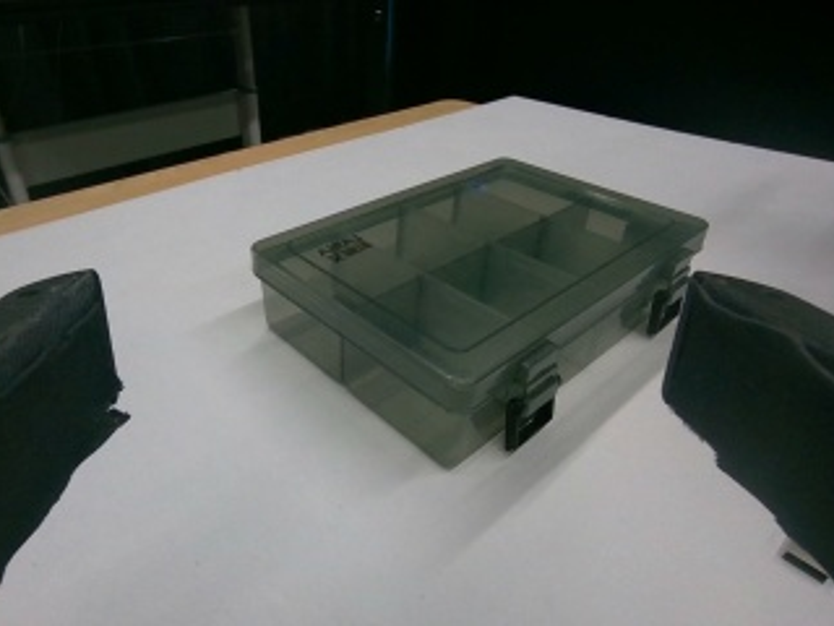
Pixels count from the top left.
Input: Before I do anything, I need to know how wide the box seen at (454, 293) is. Report lengths in inches. Tell me briefly.
Output: That'd be about 7.9 inches.
